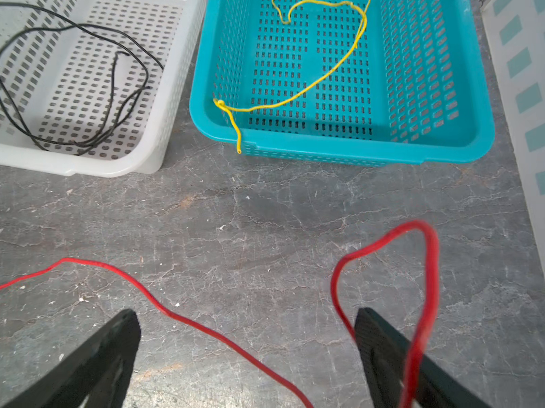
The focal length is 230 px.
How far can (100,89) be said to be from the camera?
0.987 ft

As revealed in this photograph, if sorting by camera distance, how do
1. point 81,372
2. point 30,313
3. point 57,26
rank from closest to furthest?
point 81,372, point 30,313, point 57,26

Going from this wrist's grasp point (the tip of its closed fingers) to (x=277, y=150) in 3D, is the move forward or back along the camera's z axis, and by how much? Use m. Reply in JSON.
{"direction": "forward", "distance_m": 0.098}

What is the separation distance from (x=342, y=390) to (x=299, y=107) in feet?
1.044

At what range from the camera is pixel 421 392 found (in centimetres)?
6.8

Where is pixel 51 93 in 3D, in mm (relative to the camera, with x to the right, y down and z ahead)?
(-319, -149, 291)

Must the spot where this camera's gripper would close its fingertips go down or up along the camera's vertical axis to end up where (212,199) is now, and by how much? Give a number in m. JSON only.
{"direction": "up", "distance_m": 0.054}

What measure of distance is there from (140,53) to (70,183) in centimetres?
20.5

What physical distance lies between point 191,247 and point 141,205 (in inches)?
3.27

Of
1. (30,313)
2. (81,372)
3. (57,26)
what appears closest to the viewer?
(81,372)

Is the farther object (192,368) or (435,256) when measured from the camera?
(435,256)

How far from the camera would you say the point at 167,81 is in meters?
0.201

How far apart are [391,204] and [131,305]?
33.5cm

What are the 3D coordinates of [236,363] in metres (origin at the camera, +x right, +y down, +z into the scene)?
(-0.041, 0.160, 0.248)

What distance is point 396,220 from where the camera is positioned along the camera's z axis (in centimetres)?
30.6

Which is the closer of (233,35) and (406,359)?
(406,359)

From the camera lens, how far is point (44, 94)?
286 millimetres

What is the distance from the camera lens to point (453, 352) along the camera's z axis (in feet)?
0.906

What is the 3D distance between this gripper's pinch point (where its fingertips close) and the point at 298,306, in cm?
18.7

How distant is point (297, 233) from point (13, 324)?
339mm

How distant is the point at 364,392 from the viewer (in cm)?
25.6

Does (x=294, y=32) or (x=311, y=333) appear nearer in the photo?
(x=311, y=333)

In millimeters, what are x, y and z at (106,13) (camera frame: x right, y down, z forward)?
(-269, -287, 332)

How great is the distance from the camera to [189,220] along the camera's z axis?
27.7 cm

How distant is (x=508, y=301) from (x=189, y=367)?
1.195ft

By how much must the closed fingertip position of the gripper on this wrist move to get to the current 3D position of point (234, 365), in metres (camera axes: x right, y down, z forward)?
(-0.032, 0.113, 0.151)

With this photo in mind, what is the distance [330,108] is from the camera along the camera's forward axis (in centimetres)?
33.5
